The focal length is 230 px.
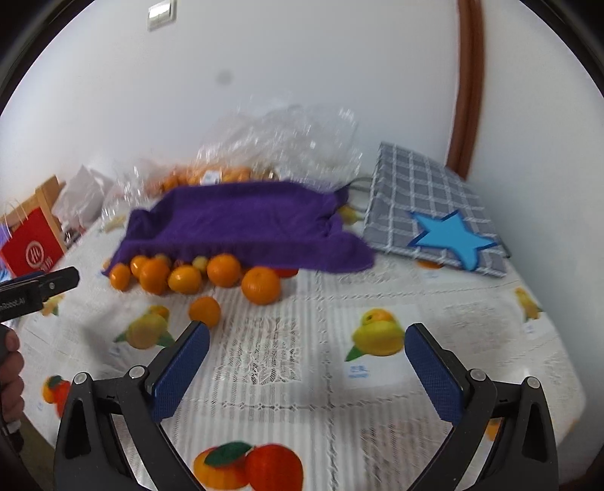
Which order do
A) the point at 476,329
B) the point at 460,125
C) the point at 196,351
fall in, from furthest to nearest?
1. the point at 460,125
2. the point at 476,329
3. the point at 196,351

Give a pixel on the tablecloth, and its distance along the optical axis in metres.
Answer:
(264, 363), 0.189 metres

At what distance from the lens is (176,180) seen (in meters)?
0.508

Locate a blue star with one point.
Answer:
(451, 235)

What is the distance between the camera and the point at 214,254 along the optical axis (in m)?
0.278

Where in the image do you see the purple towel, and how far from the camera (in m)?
[242, 223], 0.364 m

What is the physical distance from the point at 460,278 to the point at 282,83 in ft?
1.796

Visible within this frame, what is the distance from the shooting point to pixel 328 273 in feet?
0.931

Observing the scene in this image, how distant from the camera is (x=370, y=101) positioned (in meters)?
0.471

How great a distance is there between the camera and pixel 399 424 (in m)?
0.141

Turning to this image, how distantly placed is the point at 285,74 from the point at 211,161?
0.927ft

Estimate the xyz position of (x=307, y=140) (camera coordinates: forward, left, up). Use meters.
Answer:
(0.444, -0.003, 0.242)

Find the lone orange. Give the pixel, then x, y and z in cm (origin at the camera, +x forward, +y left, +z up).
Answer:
[205,312], at (20.7, 9.8, -5.3)

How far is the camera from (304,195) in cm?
42.2

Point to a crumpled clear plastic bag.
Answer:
(283, 144)

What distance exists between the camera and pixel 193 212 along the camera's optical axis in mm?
400

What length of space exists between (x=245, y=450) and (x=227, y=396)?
0.050 meters

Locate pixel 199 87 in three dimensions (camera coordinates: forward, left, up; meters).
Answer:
(0.429, 0.270, 0.431)

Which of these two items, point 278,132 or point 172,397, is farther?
point 278,132

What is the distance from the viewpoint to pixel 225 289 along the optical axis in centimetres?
26.1

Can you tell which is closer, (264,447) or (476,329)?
(264,447)

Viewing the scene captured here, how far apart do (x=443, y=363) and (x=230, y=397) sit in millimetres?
166
